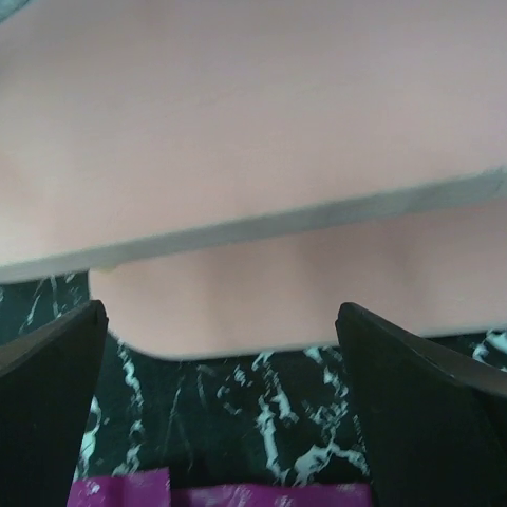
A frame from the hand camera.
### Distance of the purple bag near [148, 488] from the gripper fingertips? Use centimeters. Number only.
14

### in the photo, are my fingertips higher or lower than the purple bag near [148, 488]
higher

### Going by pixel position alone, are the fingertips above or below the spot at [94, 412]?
above

